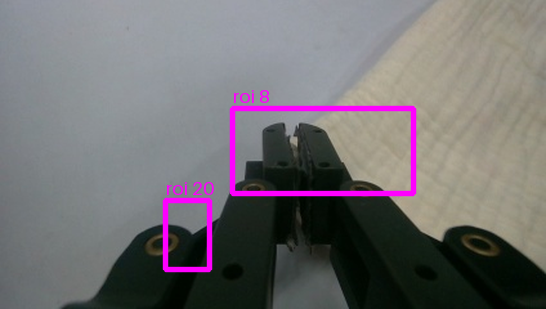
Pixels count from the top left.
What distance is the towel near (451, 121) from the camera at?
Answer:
13.0 centimetres
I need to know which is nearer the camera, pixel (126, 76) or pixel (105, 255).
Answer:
pixel (105, 255)
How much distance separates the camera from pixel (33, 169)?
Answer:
10.8 centimetres
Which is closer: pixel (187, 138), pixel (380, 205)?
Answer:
pixel (380, 205)
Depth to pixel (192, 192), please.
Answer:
11.1 centimetres
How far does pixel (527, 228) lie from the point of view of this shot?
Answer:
11.2 centimetres
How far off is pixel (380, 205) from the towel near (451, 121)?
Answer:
8.9 centimetres
